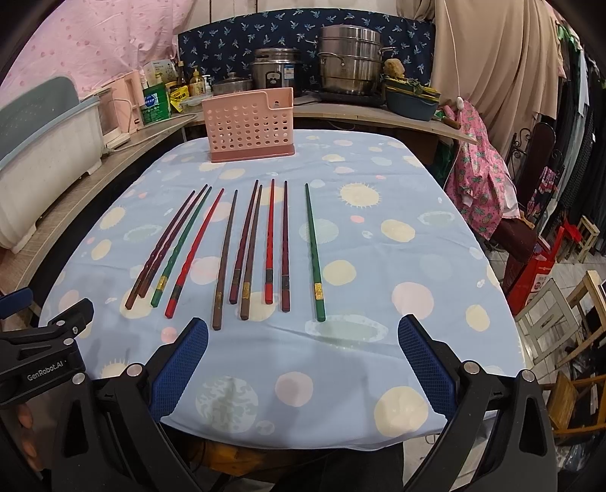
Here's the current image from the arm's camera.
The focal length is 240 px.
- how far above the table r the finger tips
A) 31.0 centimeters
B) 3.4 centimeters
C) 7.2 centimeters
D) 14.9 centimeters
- C
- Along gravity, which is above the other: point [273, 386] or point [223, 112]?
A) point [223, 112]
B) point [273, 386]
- A
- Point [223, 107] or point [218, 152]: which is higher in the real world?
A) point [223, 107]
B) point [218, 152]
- A
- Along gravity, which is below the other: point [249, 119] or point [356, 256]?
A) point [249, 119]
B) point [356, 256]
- B
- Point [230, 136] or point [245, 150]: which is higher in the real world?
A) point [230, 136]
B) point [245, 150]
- A
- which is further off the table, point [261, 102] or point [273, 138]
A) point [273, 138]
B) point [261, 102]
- B
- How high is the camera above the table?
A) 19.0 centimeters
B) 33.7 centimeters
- A
